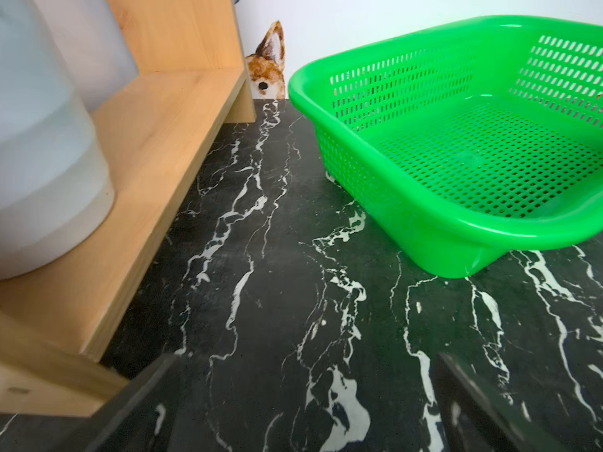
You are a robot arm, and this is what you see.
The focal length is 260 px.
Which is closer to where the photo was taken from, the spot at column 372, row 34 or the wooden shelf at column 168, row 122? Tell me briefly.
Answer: The wooden shelf at column 168, row 122 is in front.
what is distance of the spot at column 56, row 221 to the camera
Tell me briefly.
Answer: Approximately 5.6 inches.
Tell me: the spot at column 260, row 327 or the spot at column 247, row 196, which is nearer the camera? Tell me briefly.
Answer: Should be the spot at column 260, row 327.
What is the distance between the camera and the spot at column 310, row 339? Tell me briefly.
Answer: Estimated at 7.6 inches.
